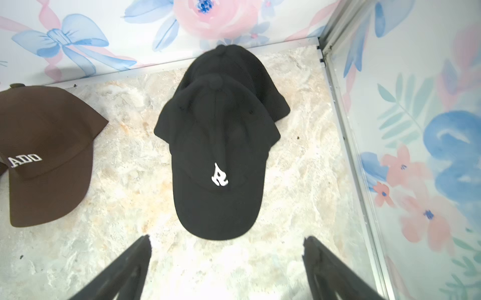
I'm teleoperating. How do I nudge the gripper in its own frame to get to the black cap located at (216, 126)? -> left 1.7 centimetres, up 2.4 centimetres, forward 12.2 centimetres
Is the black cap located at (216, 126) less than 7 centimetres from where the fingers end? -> nope
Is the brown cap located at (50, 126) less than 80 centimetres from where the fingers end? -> yep
